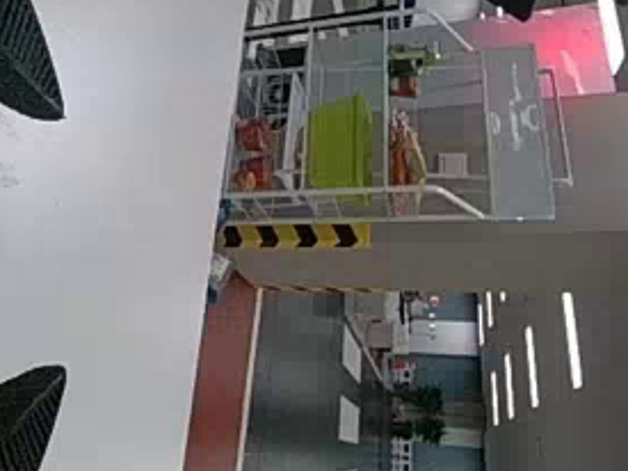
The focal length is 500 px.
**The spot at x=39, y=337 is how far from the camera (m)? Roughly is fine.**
I'd say 0.3 m.

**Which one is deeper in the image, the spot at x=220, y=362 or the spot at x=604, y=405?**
The spot at x=604, y=405.

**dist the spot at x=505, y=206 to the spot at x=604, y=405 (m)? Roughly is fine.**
Just about 4.2 m.

